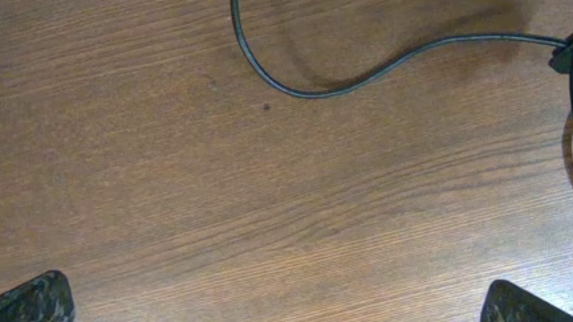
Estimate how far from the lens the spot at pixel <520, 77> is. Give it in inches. I'd estimate 13.4 inches.
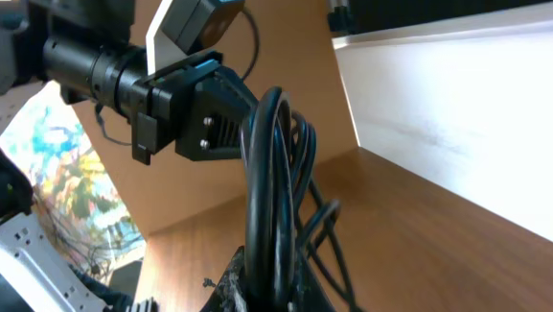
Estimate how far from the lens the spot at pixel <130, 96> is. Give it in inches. I'd estimate 8.1 inches.
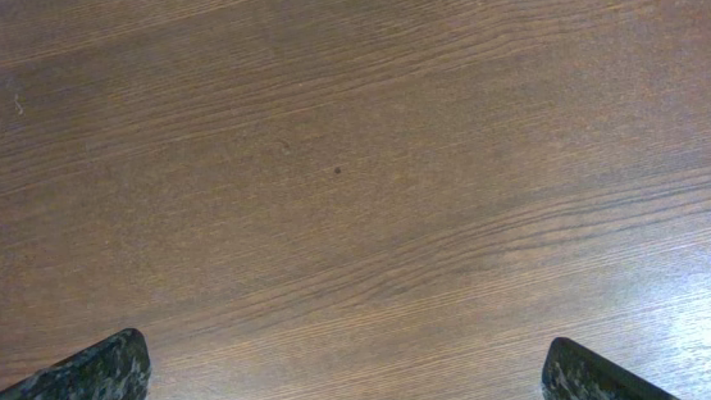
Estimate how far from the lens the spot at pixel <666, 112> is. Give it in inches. I'd estimate 13.5 inches.
